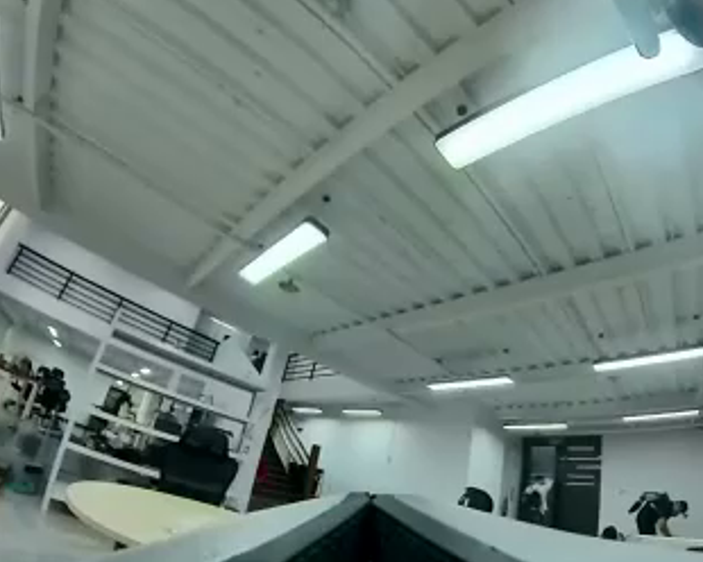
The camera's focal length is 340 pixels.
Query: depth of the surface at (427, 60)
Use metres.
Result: around 1.56 meters
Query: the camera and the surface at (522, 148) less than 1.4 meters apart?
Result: no
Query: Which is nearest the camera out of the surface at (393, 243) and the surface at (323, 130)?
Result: the surface at (323, 130)
